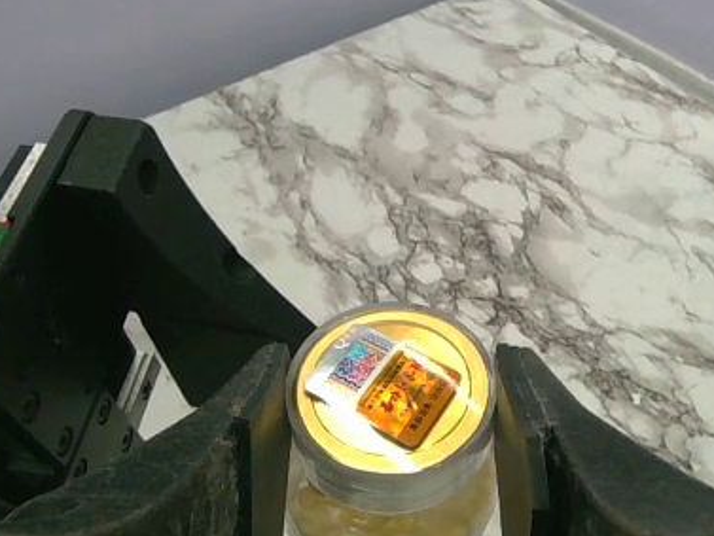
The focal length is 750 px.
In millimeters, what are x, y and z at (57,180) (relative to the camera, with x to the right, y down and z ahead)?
(-57, -17, 149)

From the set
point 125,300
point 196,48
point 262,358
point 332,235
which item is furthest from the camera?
point 196,48

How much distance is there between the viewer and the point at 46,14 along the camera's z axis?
61.6 cm

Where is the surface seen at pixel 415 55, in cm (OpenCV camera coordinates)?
(5.8, -20.7, 72.7)

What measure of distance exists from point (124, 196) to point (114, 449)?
7.1cm

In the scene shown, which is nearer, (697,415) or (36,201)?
(36,201)

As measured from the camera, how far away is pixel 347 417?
13.3 centimetres

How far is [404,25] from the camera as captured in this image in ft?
2.510

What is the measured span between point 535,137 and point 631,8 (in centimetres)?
22.4

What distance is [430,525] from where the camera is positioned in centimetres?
14.0

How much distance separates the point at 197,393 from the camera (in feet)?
0.706

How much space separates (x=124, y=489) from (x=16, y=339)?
0.238ft

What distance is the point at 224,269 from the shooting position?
0.178m

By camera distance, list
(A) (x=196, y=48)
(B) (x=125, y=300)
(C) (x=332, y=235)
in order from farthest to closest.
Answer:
(A) (x=196, y=48)
(C) (x=332, y=235)
(B) (x=125, y=300)

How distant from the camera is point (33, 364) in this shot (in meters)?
0.149

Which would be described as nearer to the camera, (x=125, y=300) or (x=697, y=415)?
(x=125, y=300)

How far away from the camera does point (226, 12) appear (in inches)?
27.79

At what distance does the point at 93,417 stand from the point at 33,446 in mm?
20

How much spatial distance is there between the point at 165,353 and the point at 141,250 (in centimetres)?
4.6

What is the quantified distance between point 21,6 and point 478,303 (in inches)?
16.54

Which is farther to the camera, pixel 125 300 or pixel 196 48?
pixel 196 48

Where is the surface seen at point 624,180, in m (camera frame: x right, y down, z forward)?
(0.221, -0.072, 0.599)

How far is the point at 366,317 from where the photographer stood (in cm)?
14.8
